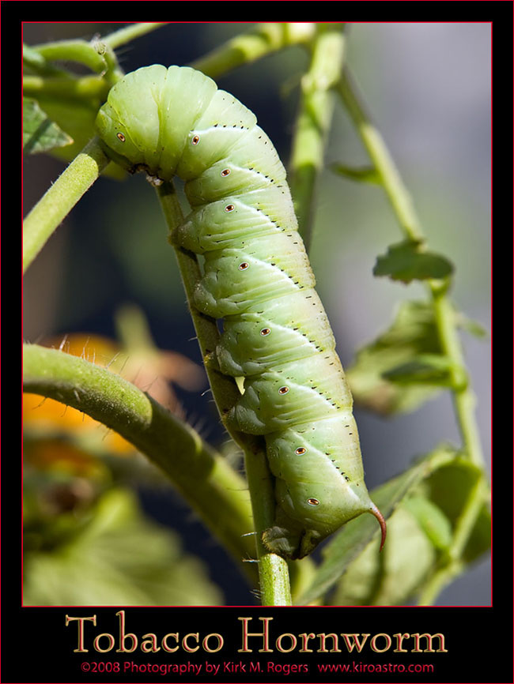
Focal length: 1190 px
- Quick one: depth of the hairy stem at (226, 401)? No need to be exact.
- About 0.16 meters.
